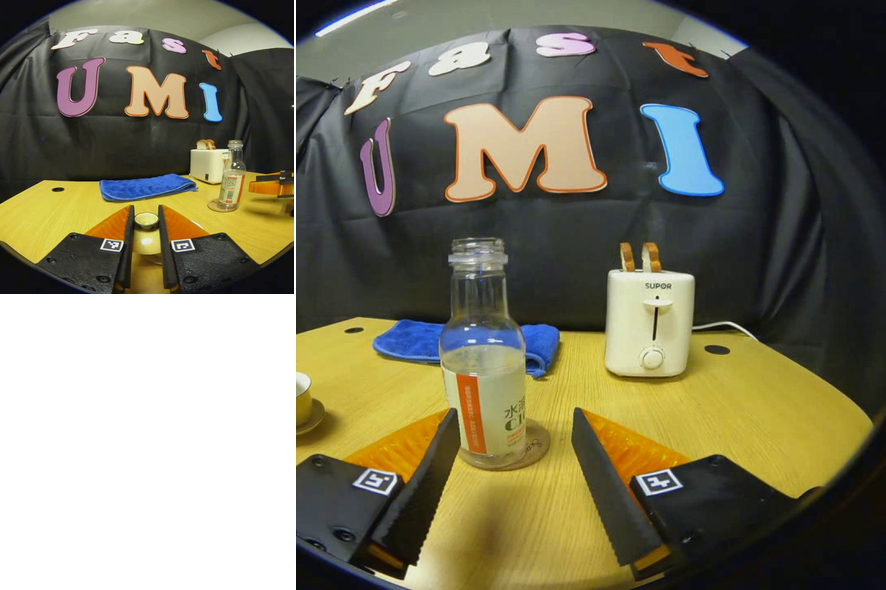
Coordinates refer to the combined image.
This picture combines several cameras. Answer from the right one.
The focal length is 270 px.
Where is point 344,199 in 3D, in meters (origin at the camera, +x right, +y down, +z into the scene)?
(-0.784, -0.392, 0.519)

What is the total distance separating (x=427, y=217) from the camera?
0.550 metres

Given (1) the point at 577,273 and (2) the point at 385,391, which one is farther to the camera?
(1) the point at 577,273

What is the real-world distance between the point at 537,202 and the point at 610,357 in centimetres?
40.6

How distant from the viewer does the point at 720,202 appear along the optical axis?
1.695 feet

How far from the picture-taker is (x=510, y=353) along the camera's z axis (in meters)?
0.152

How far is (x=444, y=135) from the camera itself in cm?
49.8

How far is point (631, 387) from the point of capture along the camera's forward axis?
0.336 metres

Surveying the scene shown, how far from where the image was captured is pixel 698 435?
21.6 cm

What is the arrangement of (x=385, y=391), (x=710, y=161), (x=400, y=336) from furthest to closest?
(x=710, y=161) → (x=400, y=336) → (x=385, y=391)

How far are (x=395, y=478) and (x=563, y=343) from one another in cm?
48.9

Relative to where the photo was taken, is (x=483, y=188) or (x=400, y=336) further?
(x=483, y=188)

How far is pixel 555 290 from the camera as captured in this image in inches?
23.18

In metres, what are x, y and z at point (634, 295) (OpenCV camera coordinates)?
(0.059, 0.000, 0.343)

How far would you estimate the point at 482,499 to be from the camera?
0.396ft

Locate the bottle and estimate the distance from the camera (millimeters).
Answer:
[483, 360], 141 millimeters

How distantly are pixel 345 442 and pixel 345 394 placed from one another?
12.4cm

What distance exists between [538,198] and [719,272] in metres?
0.452
